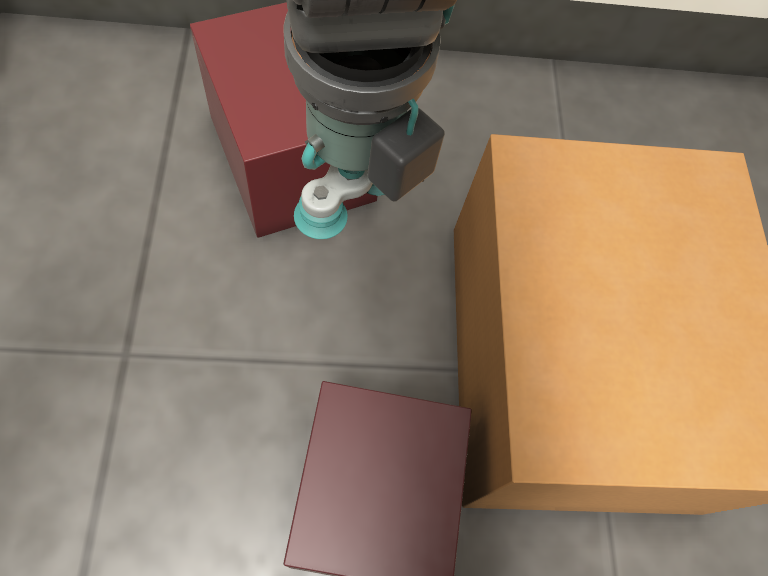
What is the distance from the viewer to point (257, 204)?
2.668 ft

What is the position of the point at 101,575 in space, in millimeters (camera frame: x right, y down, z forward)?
(-308, 313, 702)

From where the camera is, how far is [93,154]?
3.017 feet

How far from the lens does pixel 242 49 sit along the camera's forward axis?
0.793 m

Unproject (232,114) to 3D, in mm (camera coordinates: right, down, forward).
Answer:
(-177, -202, 751)

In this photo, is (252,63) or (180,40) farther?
(180,40)

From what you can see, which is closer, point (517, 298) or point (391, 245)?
point (517, 298)

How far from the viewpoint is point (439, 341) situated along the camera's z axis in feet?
2.794

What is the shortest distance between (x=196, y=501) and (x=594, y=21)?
2.943 feet

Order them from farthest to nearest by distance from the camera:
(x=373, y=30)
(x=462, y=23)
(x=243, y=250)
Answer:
(x=462, y=23) → (x=243, y=250) → (x=373, y=30)

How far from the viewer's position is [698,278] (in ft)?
2.204

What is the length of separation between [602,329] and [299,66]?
0.462m

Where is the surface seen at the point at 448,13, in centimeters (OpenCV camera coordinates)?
(2.8, -12.0, 28.2)

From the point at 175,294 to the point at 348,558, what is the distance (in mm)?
419

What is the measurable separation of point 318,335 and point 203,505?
24.5 centimetres

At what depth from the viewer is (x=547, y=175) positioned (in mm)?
708

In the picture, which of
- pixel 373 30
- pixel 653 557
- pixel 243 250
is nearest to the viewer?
pixel 373 30

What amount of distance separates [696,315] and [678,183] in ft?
0.525

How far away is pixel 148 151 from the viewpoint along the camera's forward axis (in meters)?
0.930

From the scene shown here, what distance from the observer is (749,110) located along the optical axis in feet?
3.522

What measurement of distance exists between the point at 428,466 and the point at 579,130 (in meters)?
0.629

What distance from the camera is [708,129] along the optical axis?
1048 millimetres

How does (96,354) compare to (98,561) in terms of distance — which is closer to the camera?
(98,561)
